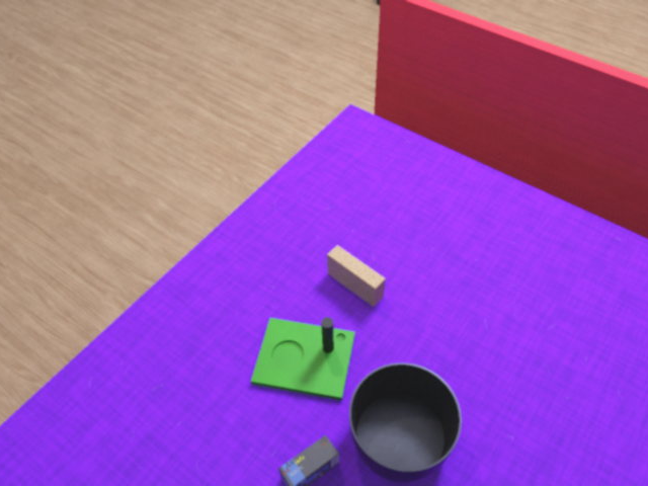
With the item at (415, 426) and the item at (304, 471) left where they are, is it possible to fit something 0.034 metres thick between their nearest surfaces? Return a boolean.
False
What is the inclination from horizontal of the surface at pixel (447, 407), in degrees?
84
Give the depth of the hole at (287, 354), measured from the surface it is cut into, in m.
0.003
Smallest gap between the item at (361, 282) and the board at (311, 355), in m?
0.046
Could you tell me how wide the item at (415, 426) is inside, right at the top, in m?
0.108
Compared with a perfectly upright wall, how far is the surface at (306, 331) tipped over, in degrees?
90
